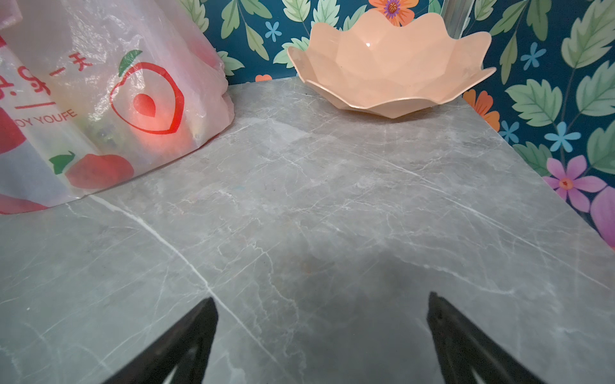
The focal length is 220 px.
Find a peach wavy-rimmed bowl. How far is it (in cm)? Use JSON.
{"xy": [389, 66], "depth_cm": 35.3}
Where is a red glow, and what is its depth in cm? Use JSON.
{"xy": [156, 128], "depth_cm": 23.3}
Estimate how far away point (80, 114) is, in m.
0.192
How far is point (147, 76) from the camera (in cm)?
21.3
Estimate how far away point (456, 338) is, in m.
0.075
